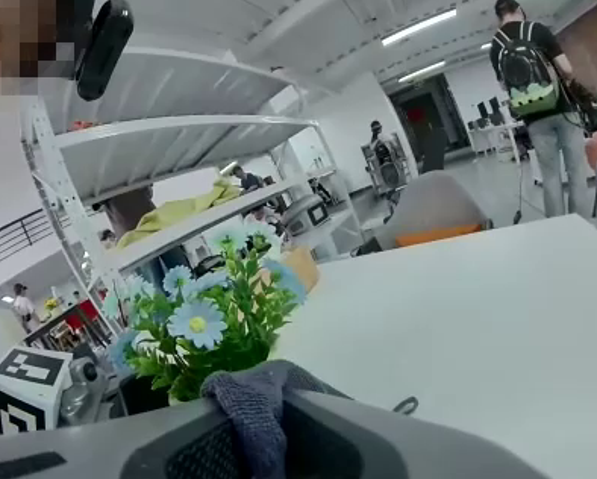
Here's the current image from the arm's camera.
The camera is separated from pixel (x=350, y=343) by twenty-four centimetres.
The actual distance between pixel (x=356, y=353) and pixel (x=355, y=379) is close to four centimetres.
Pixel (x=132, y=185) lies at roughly one hundred fourteen centimetres from the camera.
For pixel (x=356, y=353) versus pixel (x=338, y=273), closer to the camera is pixel (x=356, y=353).
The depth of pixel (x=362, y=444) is five centimetres.
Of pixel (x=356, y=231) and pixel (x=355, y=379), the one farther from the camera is pixel (x=356, y=231).
